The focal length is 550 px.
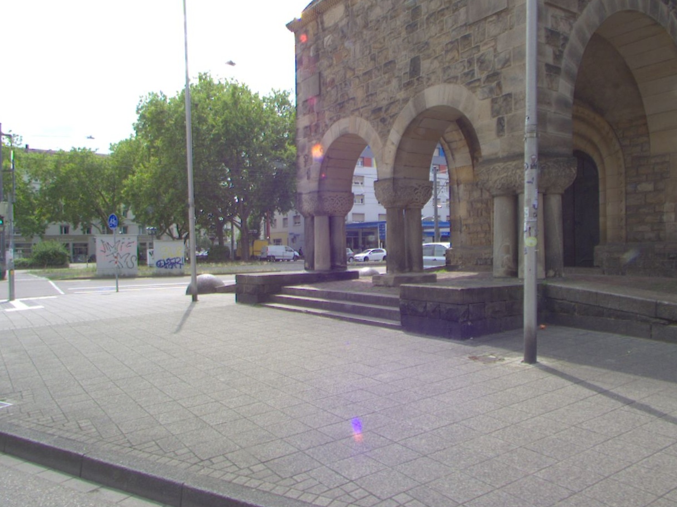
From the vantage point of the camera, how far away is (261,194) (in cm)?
5843

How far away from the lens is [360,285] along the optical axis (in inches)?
464

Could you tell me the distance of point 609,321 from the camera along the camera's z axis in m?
7.33

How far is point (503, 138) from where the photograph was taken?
28.4ft

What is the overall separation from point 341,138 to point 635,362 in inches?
318

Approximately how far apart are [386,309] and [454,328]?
1830mm

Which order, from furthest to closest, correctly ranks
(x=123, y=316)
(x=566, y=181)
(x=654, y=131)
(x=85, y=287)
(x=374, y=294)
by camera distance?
(x=85, y=287)
(x=654, y=131)
(x=123, y=316)
(x=374, y=294)
(x=566, y=181)

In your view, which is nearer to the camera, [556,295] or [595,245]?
[556,295]

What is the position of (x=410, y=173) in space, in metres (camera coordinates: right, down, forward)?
(1.44, -1.54, 11.08)

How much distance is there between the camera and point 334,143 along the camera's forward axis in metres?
12.6

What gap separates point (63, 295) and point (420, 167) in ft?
45.7

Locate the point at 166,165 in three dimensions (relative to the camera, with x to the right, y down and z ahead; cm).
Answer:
(-1863, -912, 5915)

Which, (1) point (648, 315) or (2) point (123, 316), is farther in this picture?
(2) point (123, 316)

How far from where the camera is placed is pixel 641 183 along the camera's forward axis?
40.0 ft

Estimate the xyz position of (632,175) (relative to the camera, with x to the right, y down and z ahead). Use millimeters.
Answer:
(6586, -1672, 12390)

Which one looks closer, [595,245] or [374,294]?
[374,294]

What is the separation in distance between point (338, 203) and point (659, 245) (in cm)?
712

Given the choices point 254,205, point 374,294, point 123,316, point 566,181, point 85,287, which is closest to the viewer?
point 566,181

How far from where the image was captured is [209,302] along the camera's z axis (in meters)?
13.4

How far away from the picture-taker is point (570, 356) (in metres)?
6.20

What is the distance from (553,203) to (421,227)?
3.21 metres

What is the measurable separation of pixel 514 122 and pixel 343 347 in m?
4.29

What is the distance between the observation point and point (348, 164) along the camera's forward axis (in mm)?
13374
